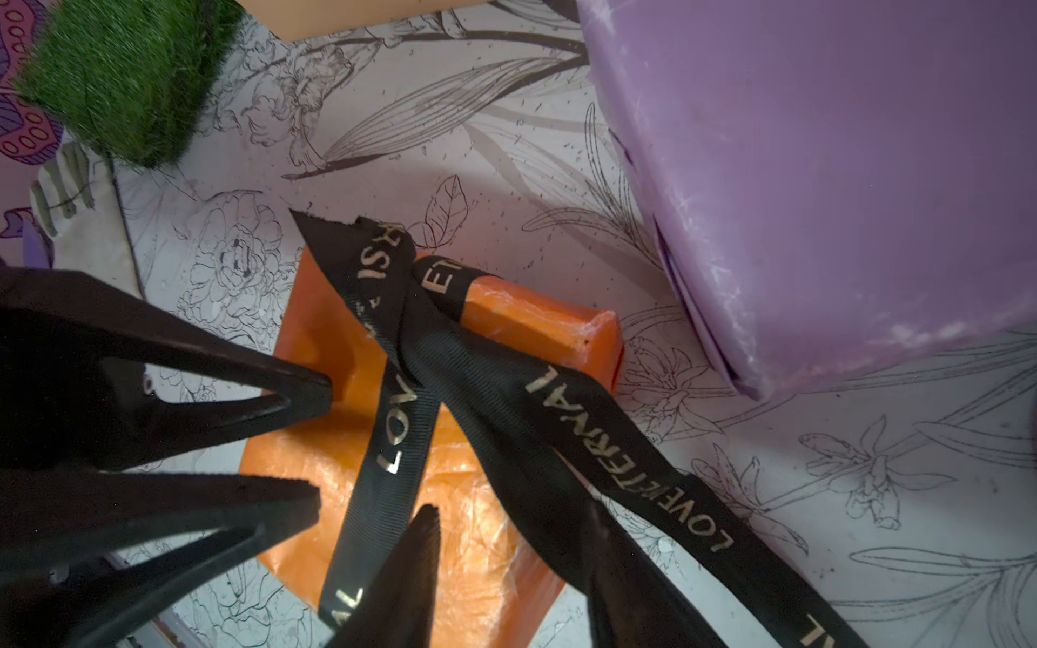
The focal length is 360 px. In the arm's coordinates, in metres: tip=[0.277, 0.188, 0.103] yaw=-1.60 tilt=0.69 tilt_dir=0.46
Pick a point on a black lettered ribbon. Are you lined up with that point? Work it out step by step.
Black lettered ribbon: pixel (531, 408)
Going straight down, the gripper lands at: (527, 508)
Gap right in the image ≈ 0.003 m
Gap up in the image ≈ 0.028 m
Image right, in the arm's axes = (cos(yaw), sin(yaw)) = (cos(-1.60), sin(-1.60)) = (-0.029, -1.000)
Image up, in the arm's axes = (-sin(yaw), cos(yaw)) = (1.000, -0.029)
Move = gap right × image right + gap up × image up = 0.003 × (-0.029, -1.000) + 0.028 × (1.000, -0.029) = (0.028, -0.004) m
New position = tip + move = (0.277, 0.188) + (0.028, -0.004) = (0.305, 0.184) m
Distance to move = √(0.028² + (-0.004)²) = 0.028 m
Lined up (within 0.02 m)? 0.028 ≥ 0.02, so no
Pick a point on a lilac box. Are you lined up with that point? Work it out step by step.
Lilac box: pixel (826, 133)
Going straight down, the gripper lands at: (527, 508)
Gap right in the image ≈ 0.079 m
Gap up in the image ≈ 0.093 m
Image right, in the arm's axes = (cos(yaw), sin(yaw)) = (cos(-1.60), sin(-1.60)) = (-0.029, -1.000)
Image up, in the arm's axes = (-sin(yaw), cos(yaw)) = (1.000, -0.029)
Move = gap right × image right + gap up × image up = 0.079 × (-0.029, -1.000) + 0.093 × (1.000, -0.029) = (0.091, -0.082) m
New position = tip + move = (0.277, 0.188) + (0.091, -0.082) = (0.368, 0.106) m
Distance to move = √(0.091² + (-0.082)²) = 0.122 m
Lined up (within 0.02 m)? 0.122 ≥ 0.02, so no
